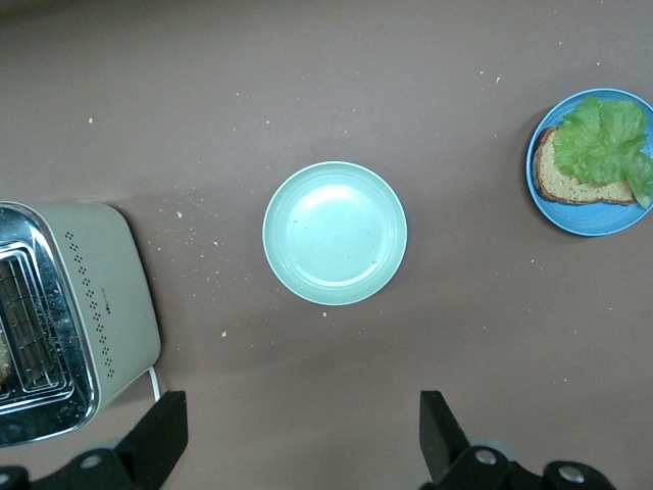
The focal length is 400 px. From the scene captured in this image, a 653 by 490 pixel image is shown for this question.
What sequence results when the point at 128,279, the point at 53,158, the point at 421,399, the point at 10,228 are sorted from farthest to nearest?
the point at 53,158
the point at 128,279
the point at 10,228
the point at 421,399

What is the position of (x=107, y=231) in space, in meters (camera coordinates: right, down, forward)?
(-0.277, -0.023, 0.490)

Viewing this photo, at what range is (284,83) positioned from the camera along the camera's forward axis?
53.9cm

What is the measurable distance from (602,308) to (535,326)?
0.10 m

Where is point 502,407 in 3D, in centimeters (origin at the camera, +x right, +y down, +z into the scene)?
(26.1, 24.0, 59.4)

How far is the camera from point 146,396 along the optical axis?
585 mm

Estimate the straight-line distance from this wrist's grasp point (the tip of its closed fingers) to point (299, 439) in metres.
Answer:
0.49

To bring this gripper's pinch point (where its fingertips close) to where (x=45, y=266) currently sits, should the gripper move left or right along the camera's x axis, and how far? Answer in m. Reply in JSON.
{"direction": "left", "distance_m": 0.269}

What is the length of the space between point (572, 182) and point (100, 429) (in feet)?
2.53

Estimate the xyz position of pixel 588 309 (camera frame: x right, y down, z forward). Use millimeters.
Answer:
(381, 89, 578)

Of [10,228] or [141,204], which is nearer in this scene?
[10,228]

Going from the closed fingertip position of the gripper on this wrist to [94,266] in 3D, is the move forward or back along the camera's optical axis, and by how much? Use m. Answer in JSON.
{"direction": "forward", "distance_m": 0.279}

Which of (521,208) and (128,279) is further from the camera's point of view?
(521,208)

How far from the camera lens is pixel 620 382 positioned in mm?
591

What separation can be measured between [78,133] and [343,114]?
0.37 m

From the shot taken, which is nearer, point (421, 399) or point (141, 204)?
point (421, 399)

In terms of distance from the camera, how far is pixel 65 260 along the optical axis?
15.69 inches

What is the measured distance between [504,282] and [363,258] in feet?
0.69

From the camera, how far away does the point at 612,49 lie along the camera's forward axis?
0.54 metres

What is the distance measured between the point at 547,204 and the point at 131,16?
2.053ft

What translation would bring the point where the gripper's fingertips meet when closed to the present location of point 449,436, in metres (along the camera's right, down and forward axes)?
(0.046, -0.007, -0.048)

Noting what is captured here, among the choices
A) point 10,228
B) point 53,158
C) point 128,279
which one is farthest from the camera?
point 53,158

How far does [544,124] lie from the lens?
535 millimetres

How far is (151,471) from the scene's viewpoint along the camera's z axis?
0.12 meters

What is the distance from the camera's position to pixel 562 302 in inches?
22.71

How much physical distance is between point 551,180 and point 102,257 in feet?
1.92

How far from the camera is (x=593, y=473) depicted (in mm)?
94
